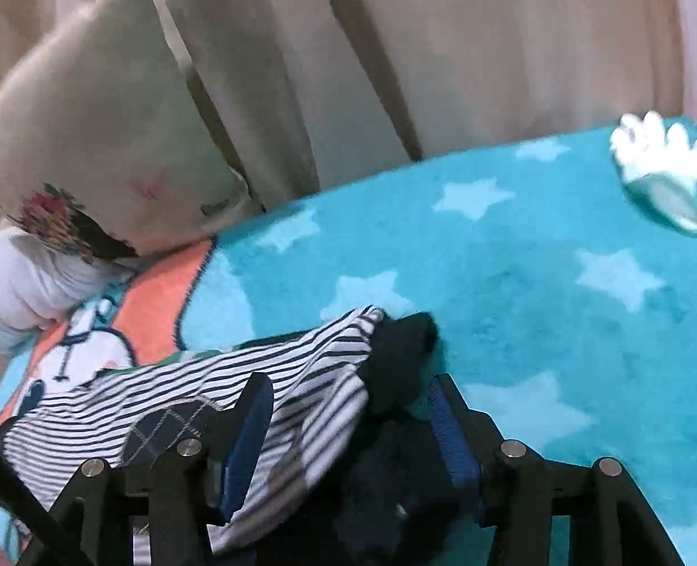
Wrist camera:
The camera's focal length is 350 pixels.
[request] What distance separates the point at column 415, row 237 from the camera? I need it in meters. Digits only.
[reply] 0.230
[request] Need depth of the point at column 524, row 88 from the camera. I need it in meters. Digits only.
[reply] 0.253
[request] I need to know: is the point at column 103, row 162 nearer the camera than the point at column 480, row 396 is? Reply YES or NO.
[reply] NO
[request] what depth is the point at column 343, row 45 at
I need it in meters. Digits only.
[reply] 0.225
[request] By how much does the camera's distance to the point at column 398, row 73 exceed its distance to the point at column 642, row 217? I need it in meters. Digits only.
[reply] 0.085
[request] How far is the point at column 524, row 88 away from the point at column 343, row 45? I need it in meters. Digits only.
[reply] 0.170
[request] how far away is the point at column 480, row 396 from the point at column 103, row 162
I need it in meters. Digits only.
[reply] 0.319
